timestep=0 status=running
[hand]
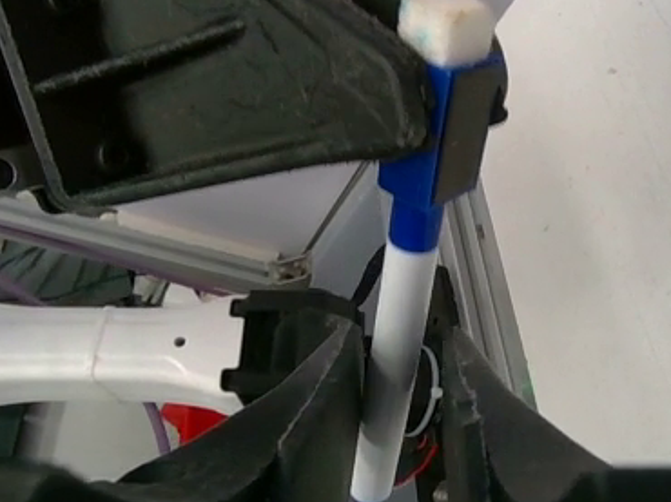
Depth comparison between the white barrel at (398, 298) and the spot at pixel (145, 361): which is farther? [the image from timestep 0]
The spot at pixel (145, 361).

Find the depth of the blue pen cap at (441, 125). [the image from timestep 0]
Approx. 10.2 cm.

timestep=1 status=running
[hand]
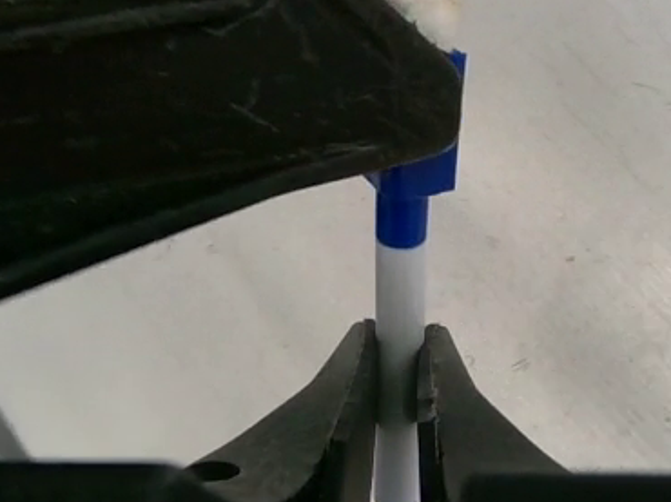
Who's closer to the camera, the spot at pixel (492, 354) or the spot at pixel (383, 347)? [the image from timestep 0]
The spot at pixel (383, 347).

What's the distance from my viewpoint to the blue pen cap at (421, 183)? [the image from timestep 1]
Approx. 10.8 cm.

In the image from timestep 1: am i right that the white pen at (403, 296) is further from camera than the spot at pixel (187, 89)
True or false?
True.

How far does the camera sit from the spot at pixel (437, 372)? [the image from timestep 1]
Approx. 11.5 cm.

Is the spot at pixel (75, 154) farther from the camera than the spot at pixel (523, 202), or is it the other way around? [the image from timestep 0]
The spot at pixel (523, 202).

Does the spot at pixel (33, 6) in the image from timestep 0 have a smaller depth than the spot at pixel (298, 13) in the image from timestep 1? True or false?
False.

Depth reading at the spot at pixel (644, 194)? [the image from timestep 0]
Approx. 36.9 cm.

